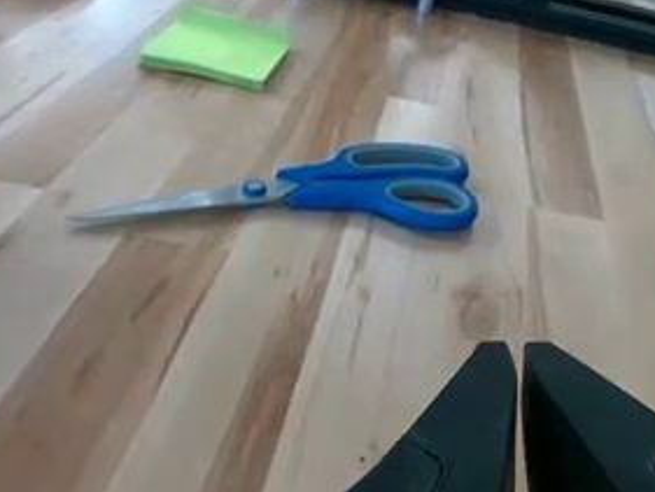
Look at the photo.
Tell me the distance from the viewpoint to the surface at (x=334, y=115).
The surface at (x=334, y=115) sits about 456 mm away.
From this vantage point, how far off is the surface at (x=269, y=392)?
Depth: 274 mm.
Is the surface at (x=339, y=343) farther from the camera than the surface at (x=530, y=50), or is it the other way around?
The surface at (x=530, y=50) lies farther out.
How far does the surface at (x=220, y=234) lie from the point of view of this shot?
347 mm from the camera.
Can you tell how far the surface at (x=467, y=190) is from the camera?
The camera is 377 mm from the surface at (x=467, y=190).
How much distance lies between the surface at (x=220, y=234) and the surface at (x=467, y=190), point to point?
Around 123 mm.
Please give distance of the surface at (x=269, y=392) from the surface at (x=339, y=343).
37 mm
